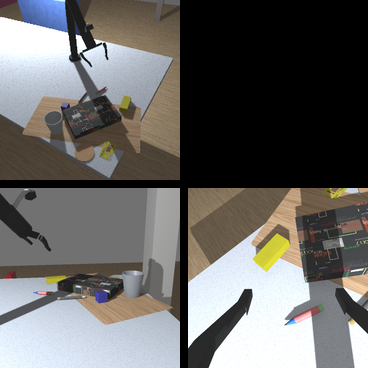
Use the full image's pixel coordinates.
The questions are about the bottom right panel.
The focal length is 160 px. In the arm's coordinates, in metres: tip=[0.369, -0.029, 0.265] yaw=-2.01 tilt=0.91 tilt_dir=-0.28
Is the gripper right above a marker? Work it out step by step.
Marker: at (306, 315)
Spot straight below the gripper: (307, 317)
Gap right in the image ~ -0.002 m
Gap up in the image ~ 0.006 m
Image right, in the arm's axes = (cos(yaw), sin(yaw)) = (cos(-2.01), sin(-2.01)) = (-0.425, -0.905)
Image up, in the arm's axes = (-sin(yaw), cos(yaw)) = (0.905, -0.425)
Move = gap right * image right + gap up * image up = -0.002 * (-0.425, -0.905) + 0.006 * (0.905, -0.425) = (0.006, -0.001) m
New position = tip + move = (0.369, -0.029) + (0.006, -0.001) = (0.375, -0.030) m
Distance to move = sqrt(0.006**2 + (-0.001)**2) = 0.006 m
Lined up (within 0.02 m)? 0.006 < 0.02, so yes
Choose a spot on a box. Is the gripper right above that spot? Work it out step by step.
Box: at (360, 240)
Spot straight below the gripper: (307, 317)
Gap right in the image ~ 0.132 m
Gap up in the image ~ 0.158 m
Image right, in the arm's axes = (cos(yaw), sin(yaw)) = (cos(-2.01), sin(-2.01)) = (-0.425, -0.905)
Image up, in the arm's axes = (-sin(yaw), cos(yaw)) = (0.905, -0.425)
Move = gap right * image right + gap up * image up = 0.132 * (-0.425, -0.905) + 0.158 * (0.905, -0.425) = (0.087, -0.187) m
New position = tip + move = (0.369, -0.029) + (0.087, -0.187) = (0.456, -0.216) m
Distance to move = sqrt(0.087**2 + (-0.187)**2) = 0.206 m
Lined up (within 0.02 m)? 0.206 >= 0.02, so no
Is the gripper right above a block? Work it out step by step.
Block: at (271, 252)
Spot straight below the gripper: (307, 317)
Gap right in the image ~ -0.077 m
Gap up in the image ~ 0.161 m
Image right, in the arm's axes = (cos(yaw), sin(yaw)) = (cos(-2.01), sin(-2.01)) = (-0.425, -0.905)
Image up, in the arm's axes = (-sin(yaw), cos(yaw)) = (0.905, -0.425)
Move = gap right * image right + gap up * image up = -0.077 * (-0.425, -0.905) + 0.161 * (0.905, -0.425) = (0.178, 0.001) m
New position = tip + move = (0.369, -0.029) + (0.178, 0.001) = (0.547, -0.028) m
Distance to move = sqrt(0.178**2 + 0.001**2) = 0.178 m
Lined up (within 0.02 m)? 0.178 >= 0.02, so no
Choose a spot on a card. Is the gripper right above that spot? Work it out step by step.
Card: at (336, 188)
Spot straight below the gripper: (307, 317)
Gap right in the image ~ 0.119 m
Gap up in the image ~ 0.382 m
Image right, in the arm's axes = (cos(yaw), sin(yaw)) = (cos(-2.01), sin(-2.01)) = (-0.425, -0.905)
Image up, in the arm's axes = (-sin(yaw), cos(yaw)) = (0.905, -0.425)
Move = gap right * image right + gap up * image up = 0.119 * (-0.425, -0.905) + 0.382 * (0.905, -0.425) = (0.295, -0.270) m
New position = tip + move = (0.369, -0.029) + (0.295, -0.270) = (0.664, -0.299) m
Distance to move = sqrt(0.295**2 + (-0.270)**2) = 0.400 m
Lined up (within 0.02 m)? 0.400 >= 0.02, so no
